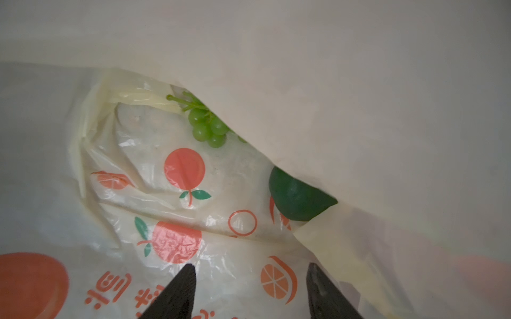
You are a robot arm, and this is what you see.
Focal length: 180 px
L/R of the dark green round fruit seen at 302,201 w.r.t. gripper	right
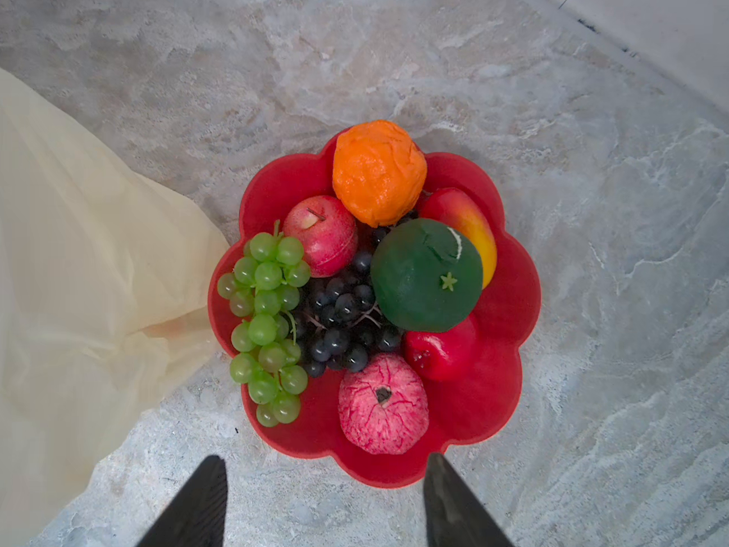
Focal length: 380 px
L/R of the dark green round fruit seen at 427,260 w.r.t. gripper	right
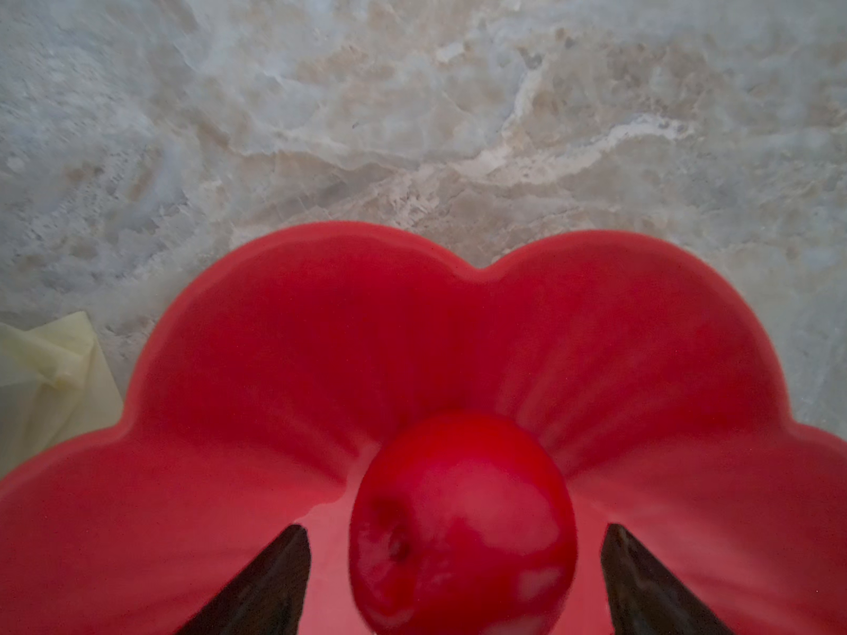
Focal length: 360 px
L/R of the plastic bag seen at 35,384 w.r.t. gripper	left
